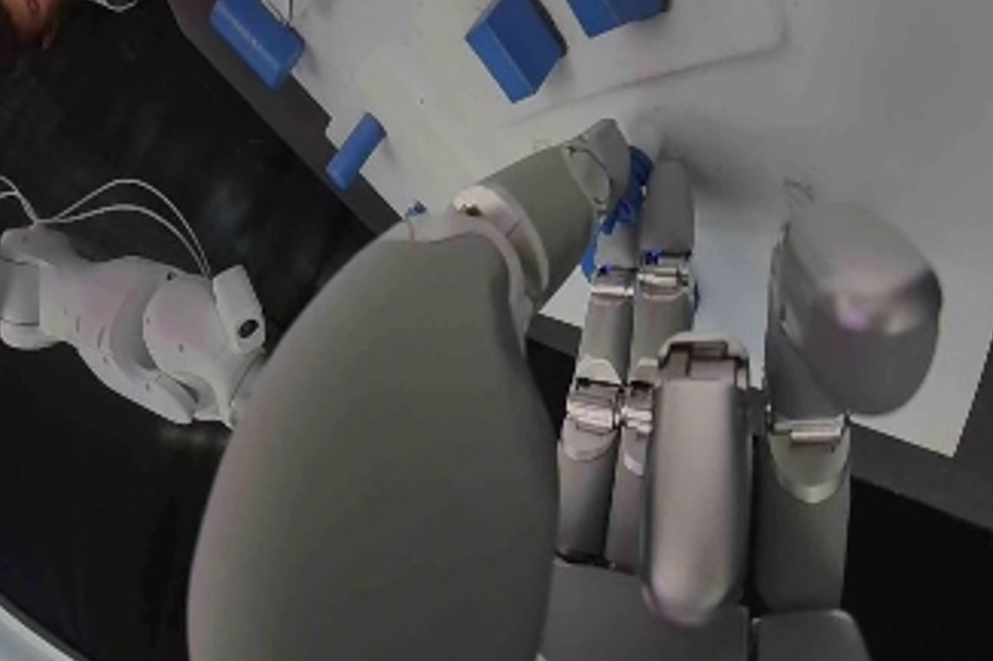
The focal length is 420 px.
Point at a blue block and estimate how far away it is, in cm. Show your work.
Pixel: (519, 44)
Edges: (490, 4), (544, 77)
Size in pixels = √((544 - 490)² + (77 - 4)²) = 91 px
Actual size ≈ 2.1 cm
Depth = focal length · actual size / size in pixels = 420 · 2.1 / 91 = 9.7 cm
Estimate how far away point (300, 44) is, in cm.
22.2
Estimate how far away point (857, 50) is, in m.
0.063
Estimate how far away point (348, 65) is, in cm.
21.6
